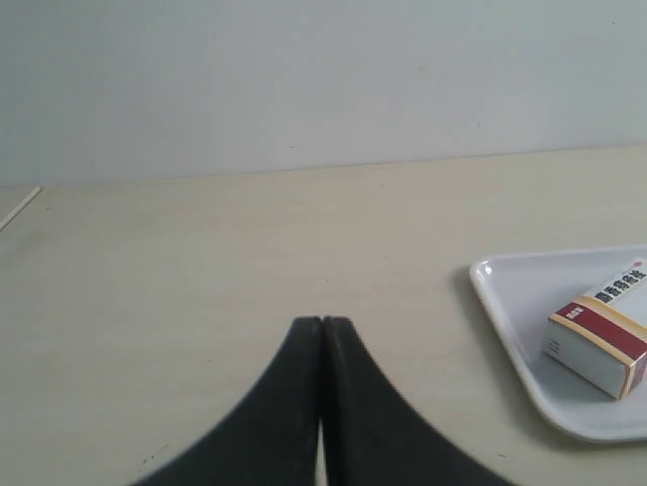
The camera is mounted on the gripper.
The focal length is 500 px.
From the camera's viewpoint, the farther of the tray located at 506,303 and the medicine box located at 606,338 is the tray.
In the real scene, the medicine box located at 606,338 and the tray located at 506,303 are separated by 9.5 centimetres, point to point.
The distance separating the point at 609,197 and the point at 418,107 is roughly 25.4 centimetres.
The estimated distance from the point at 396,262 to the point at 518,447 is 21.0 centimetres.
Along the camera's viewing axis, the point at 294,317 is 42.4 centimetres out.
